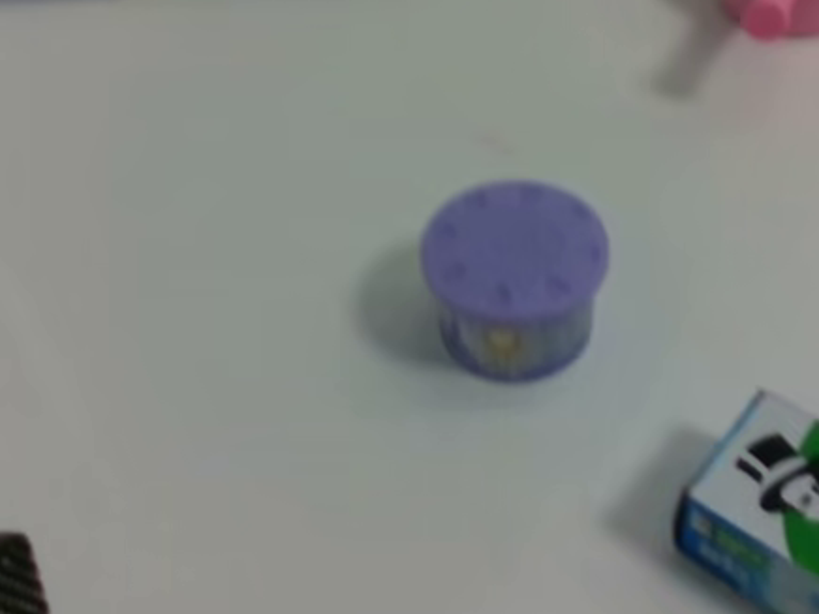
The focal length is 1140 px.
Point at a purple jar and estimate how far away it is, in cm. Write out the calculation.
Pixel: (515, 278)
Edges: (513, 181), (513, 380)
Size in pixels = 380 - 181 = 199 px
Physical size: about 8.5 cm
Depth = focal length * physical size / size in pixels = 1140 * 8.5 / 199 = 48.7 cm
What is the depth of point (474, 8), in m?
0.708
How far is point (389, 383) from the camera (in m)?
0.496
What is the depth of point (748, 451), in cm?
41.2
